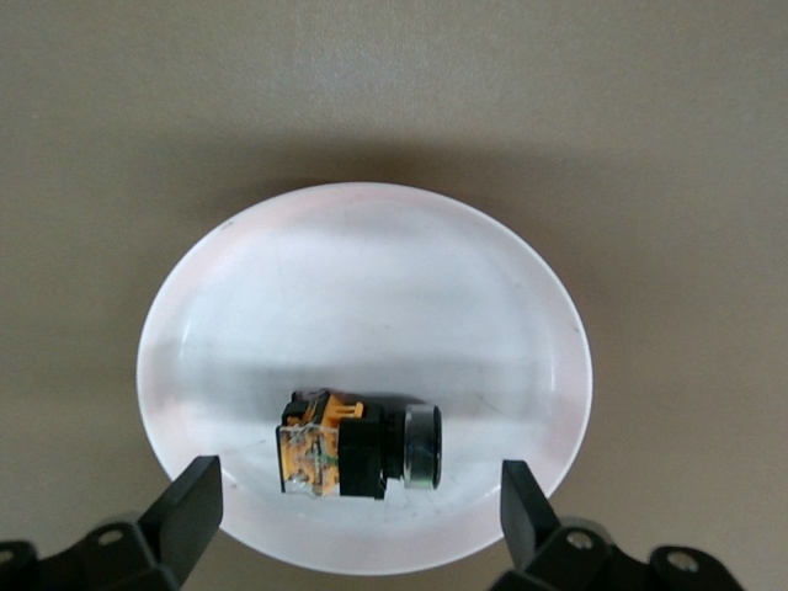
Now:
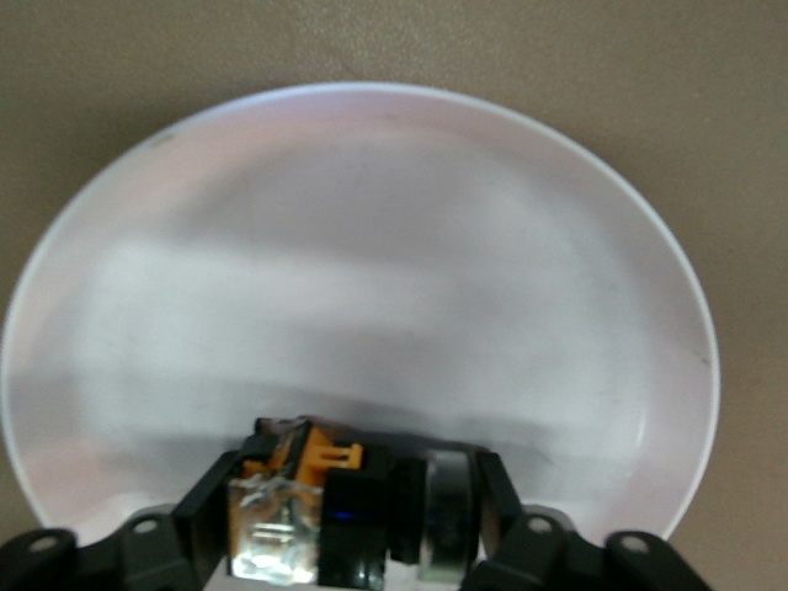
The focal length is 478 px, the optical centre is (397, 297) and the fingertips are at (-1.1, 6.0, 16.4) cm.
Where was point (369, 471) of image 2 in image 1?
[367, 418]
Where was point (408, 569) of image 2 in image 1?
[399, 482]
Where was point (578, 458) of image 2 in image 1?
[511, 399]
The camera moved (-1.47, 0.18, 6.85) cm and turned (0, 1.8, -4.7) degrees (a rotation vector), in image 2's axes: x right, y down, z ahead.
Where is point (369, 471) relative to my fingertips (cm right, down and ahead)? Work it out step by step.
In image 1: (367, 418)
Lens distortion: small
Without the rotation = (367, 418) rotated by (0, -1.8, 4.7) degrees = (342, 415)
Shift in y = 415 - 471 = -56 px
Pixels from centre = 415 - 297 = 118 px
Depth = (focal length * move down - pixels from centre * move ahead) / shift = (478 * 0.18 - 118 * 6.85) / (-56) = (86.04 - 808.3) / (-56) = -722.26 / (-56) = 12.9 cm
Right of the camera = (x - centre x) * depth / focal length = (369 - 397) * 12.9 / 478 = -0.8 cm
Down from the camera = (y - centre y) * depth / focal length = (471 - 297) * 12.9 / 478 = 4.7 cm
From the fingertips = (right, down, depth) - fingertips = (-0.8, 4.7, 12.9) - (-1.1, 6.0, 16.4) = (0.3, -1.3, -3.5) cm
Would closing now pinch that exact spot? maybe
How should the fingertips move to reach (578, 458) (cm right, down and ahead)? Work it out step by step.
In image 1: (511, 399)
Lens distortion: small
Without the rotation = (511, 399) rotated by (0, -1.8, 4.7) degrees = (487, 407)
Shift in x = 487 - 578 = -91 px
Pixels from centre = 487 - 397 = 90 px
Depth = (focal length * move right - pixels from centre * move ahead) / shift = (478 * (-1.47) - 90 * 6.85) / (-91) = (-702.66 - 616.5) / (-91) = -1319.16 / (-91) = 14.5 cm
Right of the camera = (x - centre x) * depth / focal length = (578 - 397) * 14.5 / 478 = 5.5 cm
Down from the camera = (y - centre y) * depth / focal length = (458 - 297) * 14.5 / 478 = 4.9 cm
From the fingertips = (right, down, depth) - fingertips = (5.5, 4.9, 14.5) - (-1.1, 6.0, 16.4) = (6.6, -1.1, -1.9) cm
Would closing now pinch that exact spot? no
